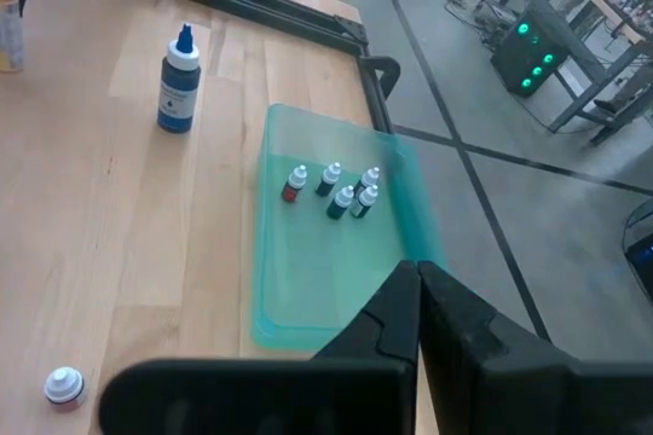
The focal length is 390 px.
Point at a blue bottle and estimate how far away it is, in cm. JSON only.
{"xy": [181, 71], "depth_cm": 37.1}
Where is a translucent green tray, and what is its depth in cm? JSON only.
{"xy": [327, 259], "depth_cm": 41.6}
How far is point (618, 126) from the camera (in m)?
3.60
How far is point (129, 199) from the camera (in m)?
0.36
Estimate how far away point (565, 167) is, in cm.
301.5
